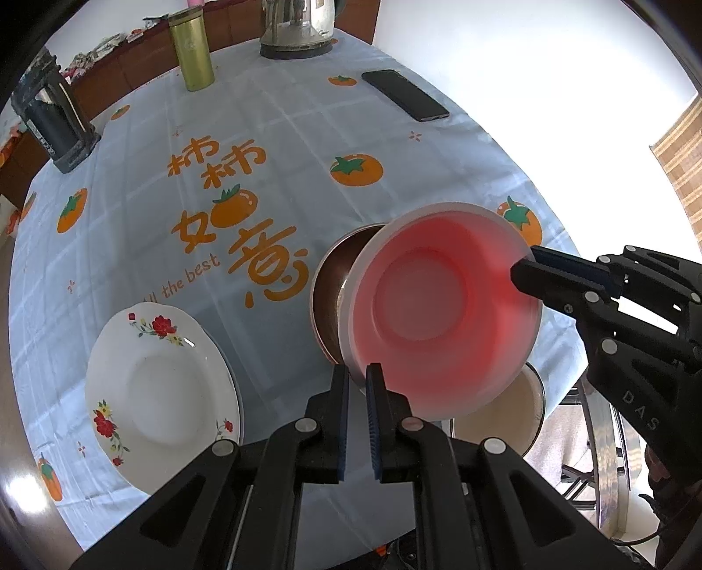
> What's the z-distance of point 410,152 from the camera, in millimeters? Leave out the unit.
309
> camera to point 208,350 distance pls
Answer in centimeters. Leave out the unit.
18.5
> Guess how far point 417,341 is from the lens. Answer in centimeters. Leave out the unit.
17.2
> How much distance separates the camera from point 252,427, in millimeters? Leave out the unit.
209
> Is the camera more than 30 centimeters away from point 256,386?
no
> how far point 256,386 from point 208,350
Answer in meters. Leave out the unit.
0.057
